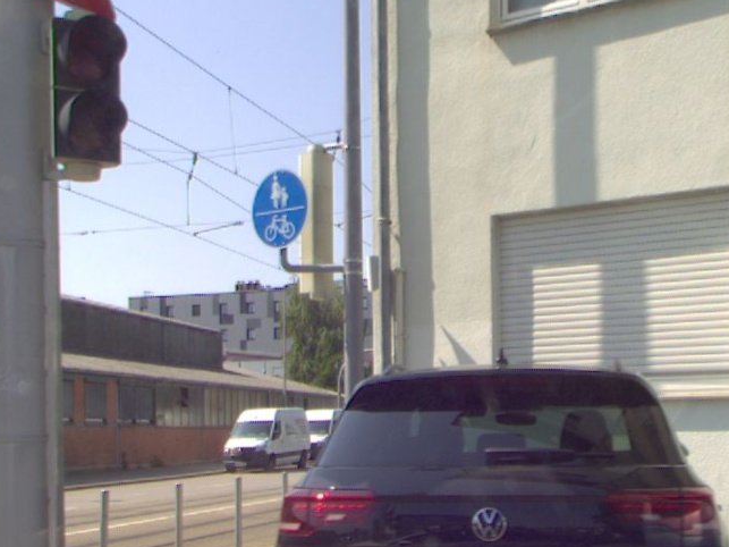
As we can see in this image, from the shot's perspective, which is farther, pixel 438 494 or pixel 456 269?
pixel 456 269

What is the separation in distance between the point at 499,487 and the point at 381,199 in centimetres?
571

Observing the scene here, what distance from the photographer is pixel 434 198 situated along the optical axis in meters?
9.06

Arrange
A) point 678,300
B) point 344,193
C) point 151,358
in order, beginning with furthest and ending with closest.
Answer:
point 151,358
point 344,193
point 678,300

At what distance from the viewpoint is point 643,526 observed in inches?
141

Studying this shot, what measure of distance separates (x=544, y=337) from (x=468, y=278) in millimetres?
769

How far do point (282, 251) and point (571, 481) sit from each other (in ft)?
17.4

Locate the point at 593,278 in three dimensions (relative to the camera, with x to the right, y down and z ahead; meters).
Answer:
(1.72, 0.04, 8.34)

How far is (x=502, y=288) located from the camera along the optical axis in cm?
879

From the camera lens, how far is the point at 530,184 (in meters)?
8.61

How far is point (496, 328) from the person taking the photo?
8.69 meters

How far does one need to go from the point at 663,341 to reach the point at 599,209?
3.53ft

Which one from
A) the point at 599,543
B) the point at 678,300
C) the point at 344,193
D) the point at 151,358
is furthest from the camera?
the point at 151,358

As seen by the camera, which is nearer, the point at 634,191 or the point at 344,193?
the point at 634,191

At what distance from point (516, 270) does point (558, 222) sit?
0.49 m

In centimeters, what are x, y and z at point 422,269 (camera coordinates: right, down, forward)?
(48, -2, 907)

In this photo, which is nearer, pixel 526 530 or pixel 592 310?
pixel 526 530

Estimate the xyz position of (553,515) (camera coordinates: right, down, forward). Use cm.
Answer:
(63, 77, 360)

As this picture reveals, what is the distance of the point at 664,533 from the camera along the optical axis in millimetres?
3564

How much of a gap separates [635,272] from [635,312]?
0.91ft

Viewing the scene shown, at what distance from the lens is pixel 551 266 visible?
8522 mm

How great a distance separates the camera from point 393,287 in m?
9.20

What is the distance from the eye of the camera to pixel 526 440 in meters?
3.93
